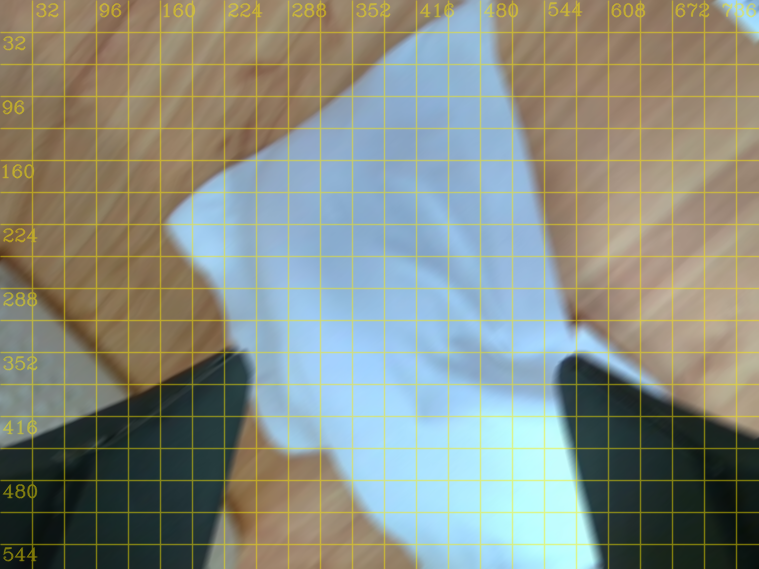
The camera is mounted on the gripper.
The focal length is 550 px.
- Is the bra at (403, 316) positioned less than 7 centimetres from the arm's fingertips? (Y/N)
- N
